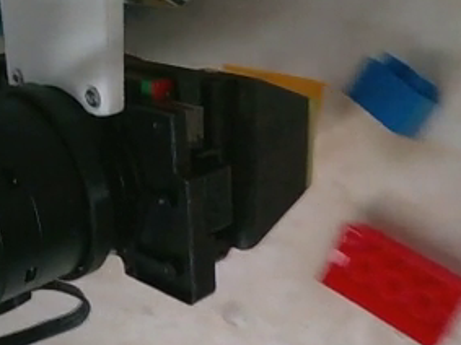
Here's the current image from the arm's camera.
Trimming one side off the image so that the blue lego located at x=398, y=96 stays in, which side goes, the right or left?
left

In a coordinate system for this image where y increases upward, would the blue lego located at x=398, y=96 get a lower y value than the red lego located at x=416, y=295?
no

